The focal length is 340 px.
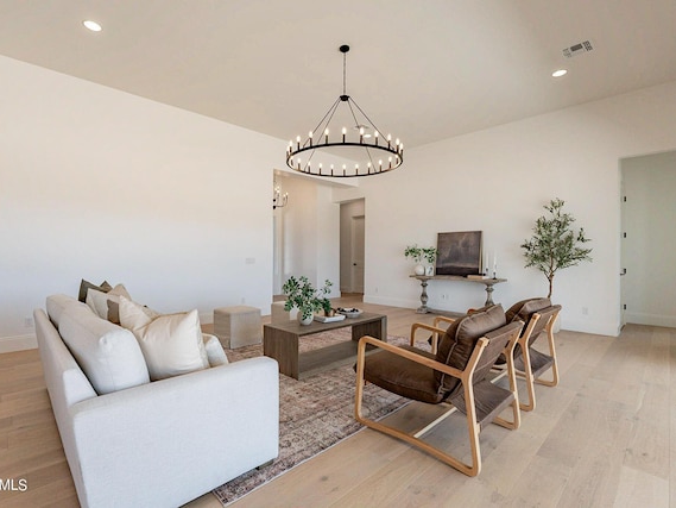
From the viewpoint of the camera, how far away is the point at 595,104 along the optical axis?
16.9 ft

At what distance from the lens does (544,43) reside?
11.8 ft

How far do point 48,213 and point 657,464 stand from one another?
237 inches

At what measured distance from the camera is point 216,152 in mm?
5589

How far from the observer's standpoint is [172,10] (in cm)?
297

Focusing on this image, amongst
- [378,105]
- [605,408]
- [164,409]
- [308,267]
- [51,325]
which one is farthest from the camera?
[308,267]

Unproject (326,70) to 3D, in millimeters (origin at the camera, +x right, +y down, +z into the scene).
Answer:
(-151, -2195, 4037)

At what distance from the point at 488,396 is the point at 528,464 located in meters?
0.39

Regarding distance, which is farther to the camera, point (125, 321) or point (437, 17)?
point (437, 17)

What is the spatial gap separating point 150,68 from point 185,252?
2.57m

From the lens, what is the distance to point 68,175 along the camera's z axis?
13.5ft

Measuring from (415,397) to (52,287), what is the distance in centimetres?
450

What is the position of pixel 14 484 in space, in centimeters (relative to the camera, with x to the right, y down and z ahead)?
(-169, 121, 168)

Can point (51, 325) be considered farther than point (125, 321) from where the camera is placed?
Yes

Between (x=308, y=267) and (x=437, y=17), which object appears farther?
(x=308, y=267)

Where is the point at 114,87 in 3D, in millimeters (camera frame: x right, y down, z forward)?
(-3029, -2250, 4410)

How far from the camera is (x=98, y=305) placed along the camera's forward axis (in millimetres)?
2420

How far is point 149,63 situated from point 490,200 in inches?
222

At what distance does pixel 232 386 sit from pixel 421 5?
3.37 metres

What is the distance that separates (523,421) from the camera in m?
2.52

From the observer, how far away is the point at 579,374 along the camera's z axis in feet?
11.5

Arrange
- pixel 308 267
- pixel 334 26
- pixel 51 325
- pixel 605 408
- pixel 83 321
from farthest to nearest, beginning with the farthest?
1. pixel 308 267
2. pixel 334 26
3. pixel 605 408
4. pixel 51 325
5. pixel 83 321

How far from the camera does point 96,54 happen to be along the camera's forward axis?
363cm
